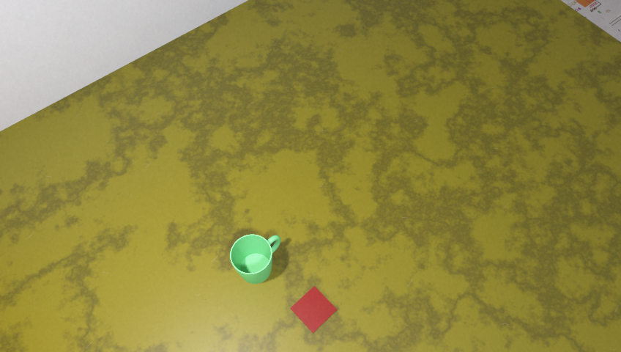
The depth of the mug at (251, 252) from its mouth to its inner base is 7 centimeters.
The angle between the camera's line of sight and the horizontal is 61 deg.
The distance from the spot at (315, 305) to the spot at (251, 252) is 16 centimeters.
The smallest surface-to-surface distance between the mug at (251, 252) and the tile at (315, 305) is 7 centimeters.
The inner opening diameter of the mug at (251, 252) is 7 centimeters.
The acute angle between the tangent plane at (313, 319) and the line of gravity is 90 deg.
